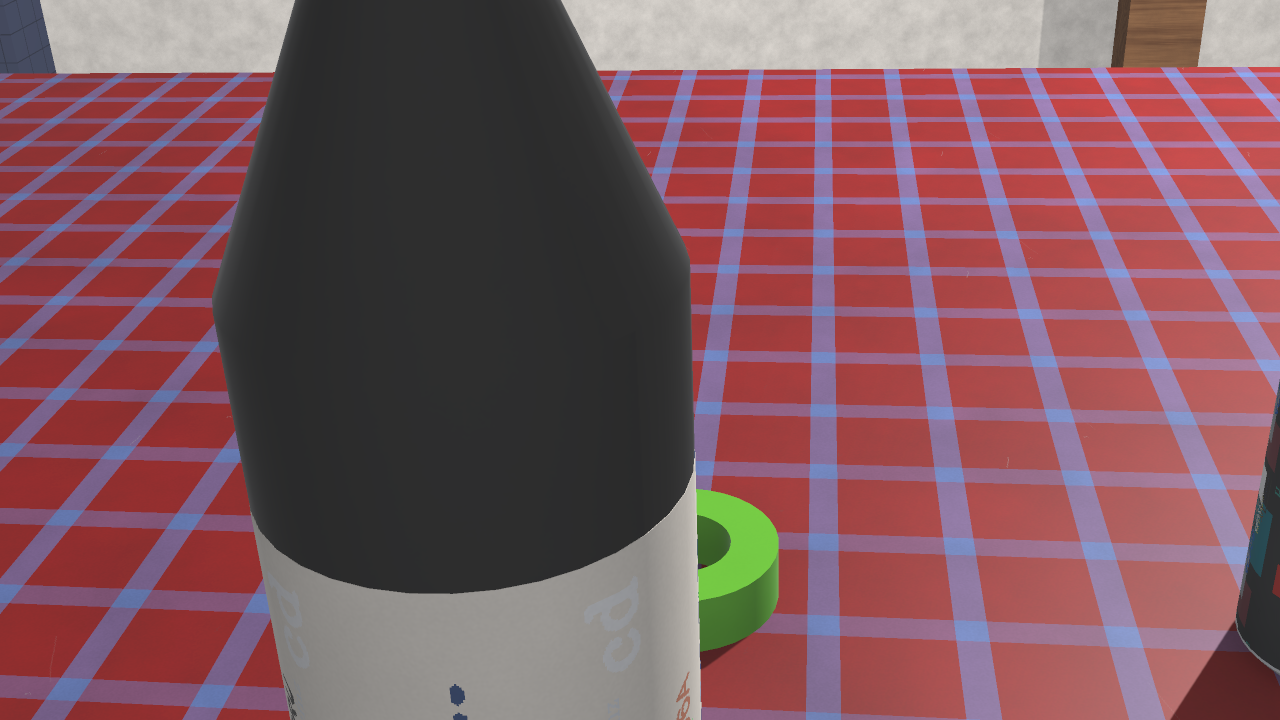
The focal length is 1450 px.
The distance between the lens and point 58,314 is 0.670 m.
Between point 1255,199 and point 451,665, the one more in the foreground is point 451,665.
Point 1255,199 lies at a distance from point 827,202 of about 0.216 m.
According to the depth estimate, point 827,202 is 0.758 m from the camera.
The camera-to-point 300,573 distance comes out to 0.225 m.
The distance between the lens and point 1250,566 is 0.418 m.
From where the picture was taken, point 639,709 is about 0.241 m away.
